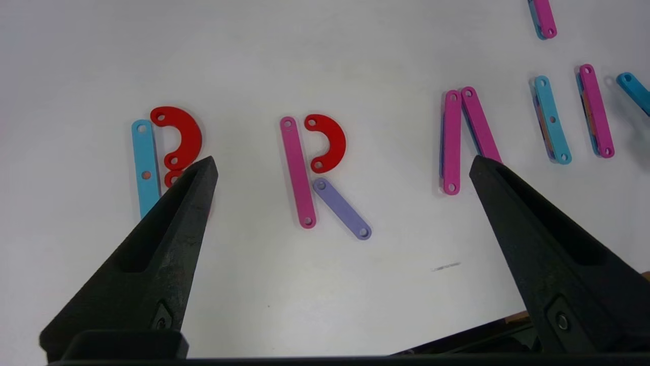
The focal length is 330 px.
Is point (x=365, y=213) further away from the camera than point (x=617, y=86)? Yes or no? No
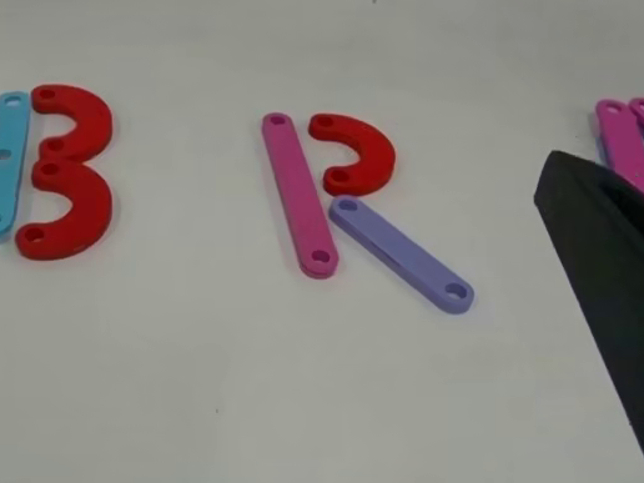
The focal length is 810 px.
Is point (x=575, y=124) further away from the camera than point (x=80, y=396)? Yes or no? Yes
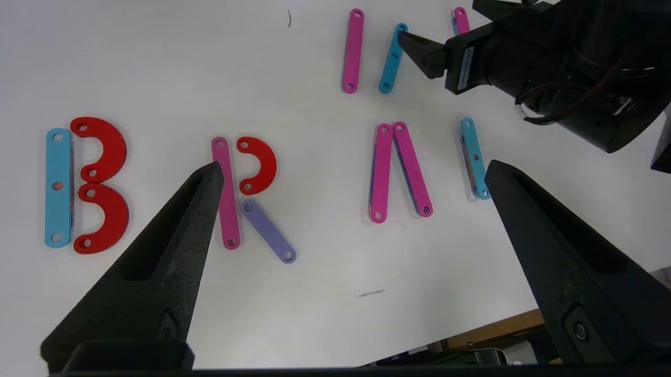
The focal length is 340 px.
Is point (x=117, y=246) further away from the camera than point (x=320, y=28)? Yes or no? No
